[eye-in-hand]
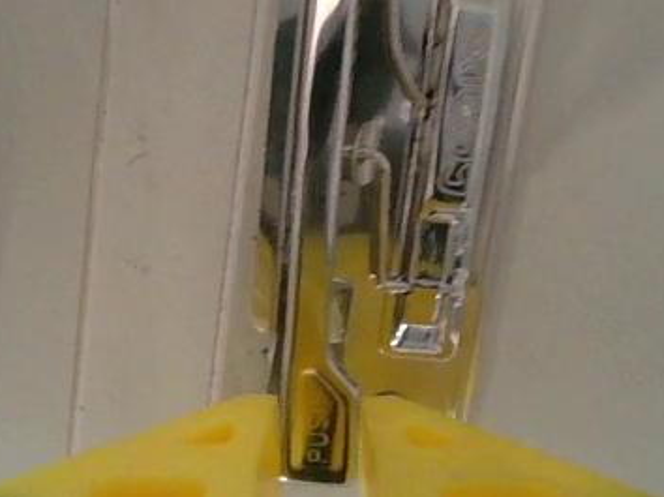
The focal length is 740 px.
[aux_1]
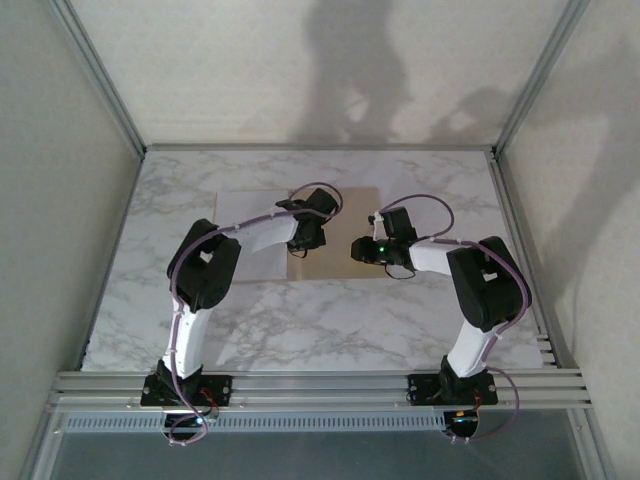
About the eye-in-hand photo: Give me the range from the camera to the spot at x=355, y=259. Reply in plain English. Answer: Roughly 0.094 m.
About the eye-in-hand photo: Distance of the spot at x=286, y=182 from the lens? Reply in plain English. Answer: It's roughly 0.093 m from the lens.
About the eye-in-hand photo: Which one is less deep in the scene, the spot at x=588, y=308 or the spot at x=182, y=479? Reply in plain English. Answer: The spot at x=182, y=479 is the nearer one.
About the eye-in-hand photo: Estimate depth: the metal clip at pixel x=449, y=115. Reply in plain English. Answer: Somewhere near 0.092 m.
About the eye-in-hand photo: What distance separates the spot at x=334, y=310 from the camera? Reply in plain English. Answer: Its depth is about 0.095 m.
